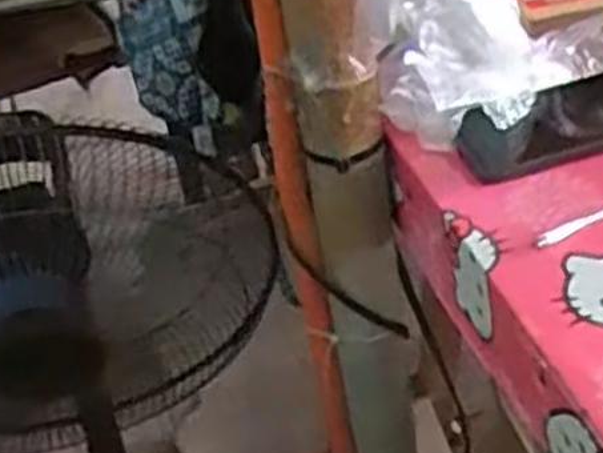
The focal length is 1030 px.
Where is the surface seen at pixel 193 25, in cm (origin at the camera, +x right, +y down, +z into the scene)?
(-13.1, -24.5, 127.9)

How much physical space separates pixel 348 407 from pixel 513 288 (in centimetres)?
33.4

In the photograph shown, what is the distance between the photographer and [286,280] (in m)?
1.25

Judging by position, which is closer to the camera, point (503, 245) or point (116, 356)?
point (503, 245)

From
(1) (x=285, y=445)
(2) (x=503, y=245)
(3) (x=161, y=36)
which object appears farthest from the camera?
(1) (x=285, y=445)

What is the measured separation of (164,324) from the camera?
1040 mm

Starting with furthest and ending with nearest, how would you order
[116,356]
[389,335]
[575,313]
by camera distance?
[116,356]
[389,335]
[575,313]

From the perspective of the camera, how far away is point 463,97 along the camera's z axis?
667mm

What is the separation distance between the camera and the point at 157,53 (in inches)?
49.38

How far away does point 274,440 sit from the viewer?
61.98 inches

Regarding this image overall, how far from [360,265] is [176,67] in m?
0.55

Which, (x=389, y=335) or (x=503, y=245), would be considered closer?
(x=503, y=245)

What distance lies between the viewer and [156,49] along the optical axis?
1248 millimetres

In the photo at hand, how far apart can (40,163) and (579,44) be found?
1.505 ft

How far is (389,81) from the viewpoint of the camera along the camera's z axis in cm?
71.5

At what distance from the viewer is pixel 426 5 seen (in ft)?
2.28

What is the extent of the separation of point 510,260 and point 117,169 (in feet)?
1.27

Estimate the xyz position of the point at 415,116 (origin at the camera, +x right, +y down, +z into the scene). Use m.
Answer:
(0.080, -0.077, 0.718)

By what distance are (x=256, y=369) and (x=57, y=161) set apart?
1.973 ft

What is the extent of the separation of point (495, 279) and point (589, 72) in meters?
0.23

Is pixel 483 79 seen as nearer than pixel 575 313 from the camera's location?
No

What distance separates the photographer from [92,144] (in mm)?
848

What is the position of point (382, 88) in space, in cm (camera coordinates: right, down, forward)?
(5.7, -9.7, 72.0)
